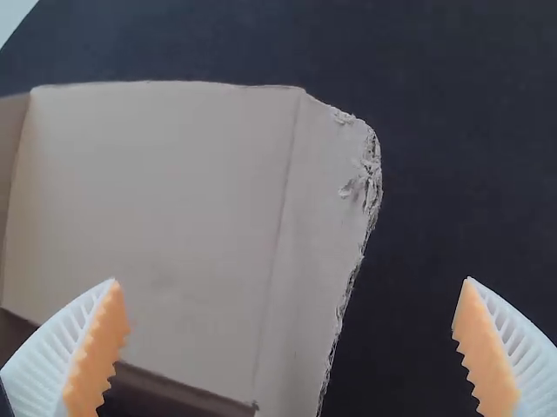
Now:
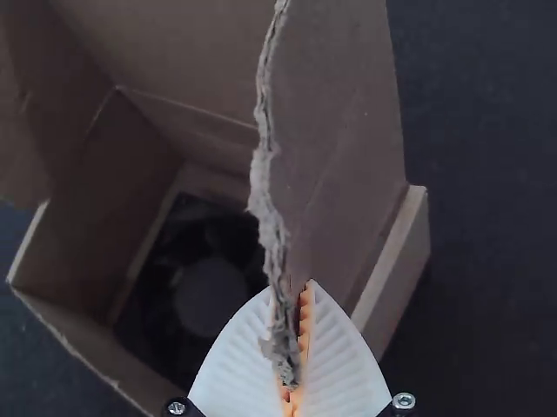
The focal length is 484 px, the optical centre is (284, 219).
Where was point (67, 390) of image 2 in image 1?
out of view
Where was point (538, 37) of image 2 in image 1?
[409, 149]
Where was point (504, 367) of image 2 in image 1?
out of view
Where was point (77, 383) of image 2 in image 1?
out of view
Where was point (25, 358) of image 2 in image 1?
out of view
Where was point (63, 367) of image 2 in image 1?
out of view
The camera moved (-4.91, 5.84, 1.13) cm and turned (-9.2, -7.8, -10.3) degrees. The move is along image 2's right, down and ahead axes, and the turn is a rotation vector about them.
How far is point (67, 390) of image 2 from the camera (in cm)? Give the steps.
Match in image 1: out of view, so can't triangulate
Depth by eye ≈ 27.4 cm
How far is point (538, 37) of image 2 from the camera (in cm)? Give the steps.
Match in image 1: (409, 149)
Lens distortion: too large to triangulate
Depth by eye ≈ 28.5 cm
